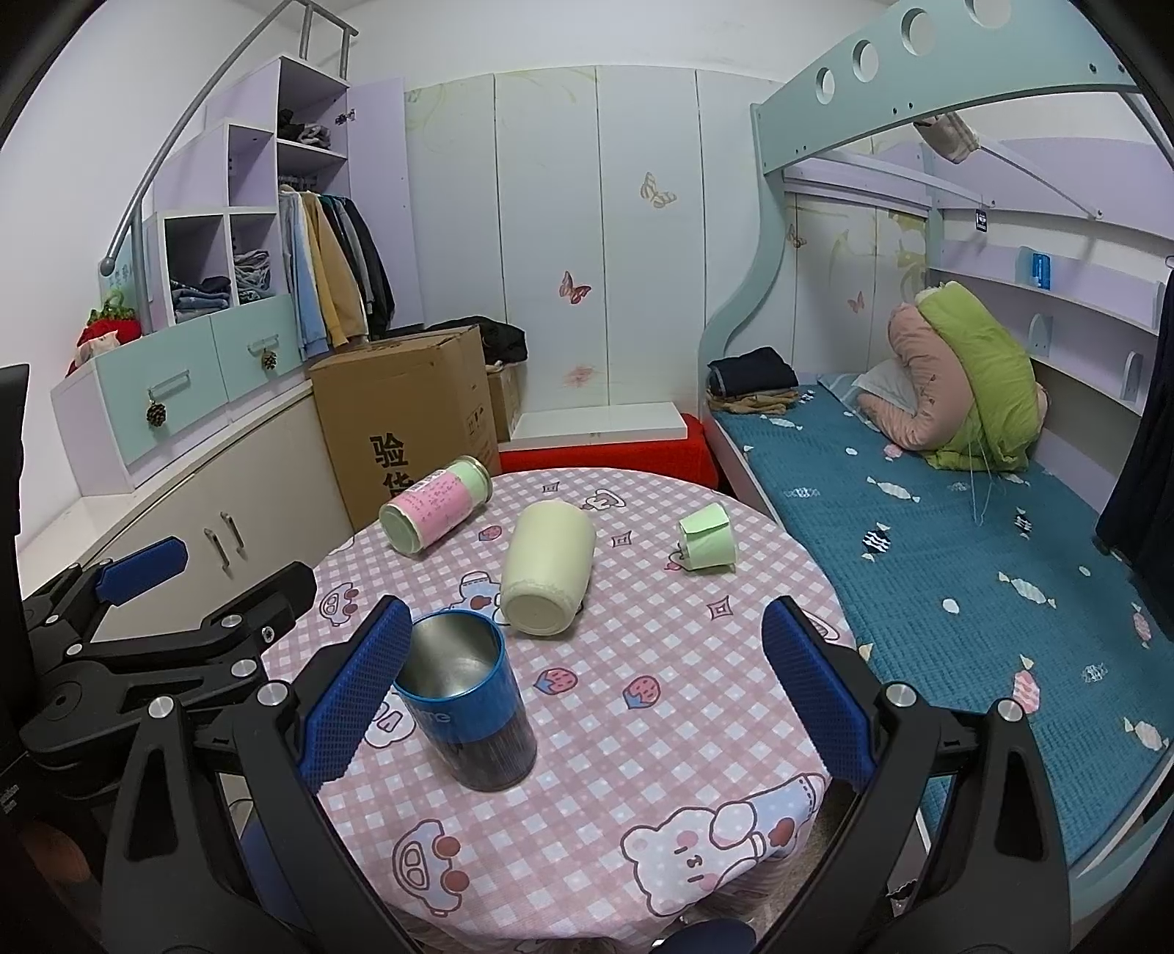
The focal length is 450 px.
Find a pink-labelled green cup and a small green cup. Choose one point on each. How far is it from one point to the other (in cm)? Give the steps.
Pink-labelled green cup: pixel (434, 511), depth ≈ 48.0 cm
Small green cup: pixel (709, 544), depth ≈ 40.2 cm
Offset across the image ≈ 28.2 cm
Depth offset = 48.0 - 40.2 = 7.8 cm
Straight-line distance = √(offset across the image² + depth offset²) = √(28.2² + 7.8²) = 29.3 cm
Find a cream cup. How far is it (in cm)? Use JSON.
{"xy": [547, 566], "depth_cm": 35.2}
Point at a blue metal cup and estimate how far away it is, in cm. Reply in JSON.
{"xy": [467, 701], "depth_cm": 19.3}
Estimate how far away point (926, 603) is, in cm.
65.8
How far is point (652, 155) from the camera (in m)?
1.41
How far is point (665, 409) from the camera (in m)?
1.77
